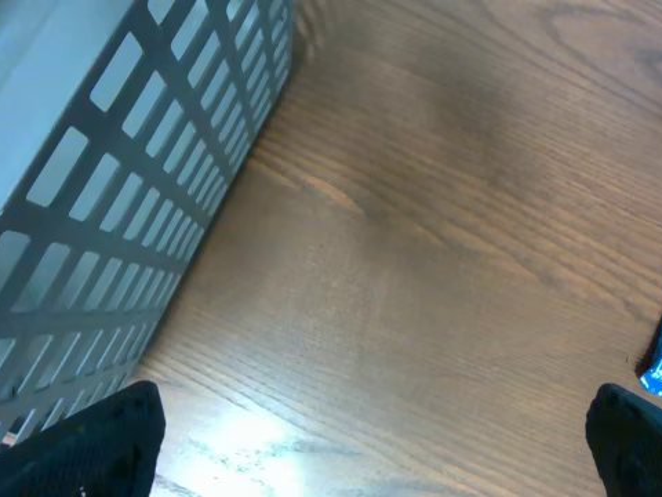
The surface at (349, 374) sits 36 centimeters from the camera.
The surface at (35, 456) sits 7 centimeters from the camera.
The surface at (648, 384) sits 35 centimeters from the camera.
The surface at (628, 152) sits 39 centimeters from the camera.
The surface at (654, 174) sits 39 centimeters from the camera.
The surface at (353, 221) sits 38 centimeters from the camera.
